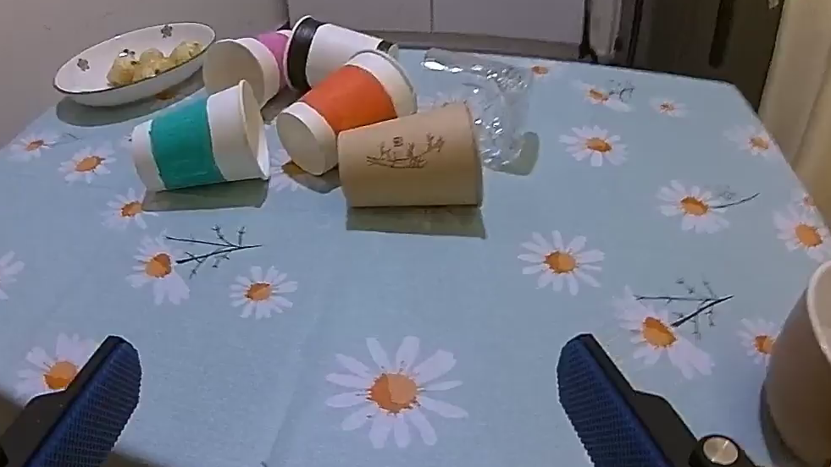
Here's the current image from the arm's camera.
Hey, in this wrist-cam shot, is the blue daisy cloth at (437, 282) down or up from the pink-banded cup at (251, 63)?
Down.
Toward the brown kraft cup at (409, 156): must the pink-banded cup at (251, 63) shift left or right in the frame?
Right.
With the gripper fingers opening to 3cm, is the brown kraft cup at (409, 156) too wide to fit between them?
Yes.
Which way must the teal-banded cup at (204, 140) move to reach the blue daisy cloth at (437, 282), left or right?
Right.
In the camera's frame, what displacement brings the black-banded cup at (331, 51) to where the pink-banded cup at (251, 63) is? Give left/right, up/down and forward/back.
Left 7.1cm / down 1.4cm / back 1.3cm.
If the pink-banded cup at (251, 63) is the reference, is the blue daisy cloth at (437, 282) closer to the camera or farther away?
Closer.
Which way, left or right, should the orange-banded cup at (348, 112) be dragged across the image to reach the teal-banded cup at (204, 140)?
Left.
